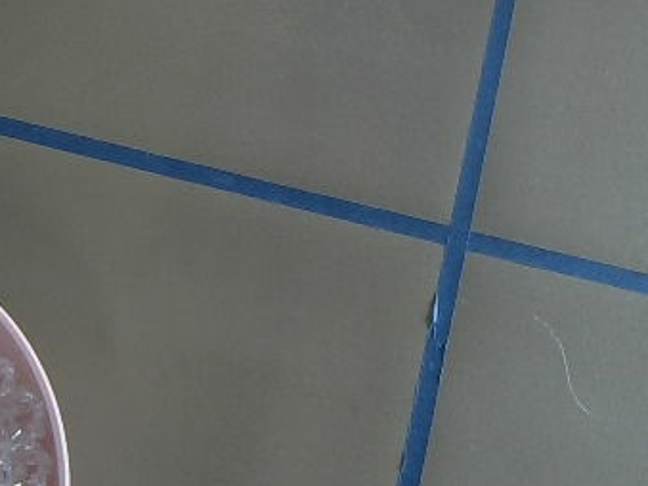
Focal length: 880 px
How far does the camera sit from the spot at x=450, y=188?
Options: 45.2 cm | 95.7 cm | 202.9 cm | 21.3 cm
45.2 cm
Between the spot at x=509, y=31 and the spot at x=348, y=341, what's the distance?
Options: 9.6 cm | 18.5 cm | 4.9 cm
18.5 cm
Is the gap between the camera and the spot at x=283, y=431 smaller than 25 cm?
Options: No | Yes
No
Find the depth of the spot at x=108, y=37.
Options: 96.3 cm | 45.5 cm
45.5 cm
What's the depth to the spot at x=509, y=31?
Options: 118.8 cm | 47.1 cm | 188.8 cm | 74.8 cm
47.1 cm
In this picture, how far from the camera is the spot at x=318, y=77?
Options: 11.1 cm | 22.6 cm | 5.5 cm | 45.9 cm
45.9 cm
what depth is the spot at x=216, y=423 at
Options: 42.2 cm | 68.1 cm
42.2 cm
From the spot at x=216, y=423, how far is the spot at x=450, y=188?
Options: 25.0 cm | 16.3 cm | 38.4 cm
16.3 cm
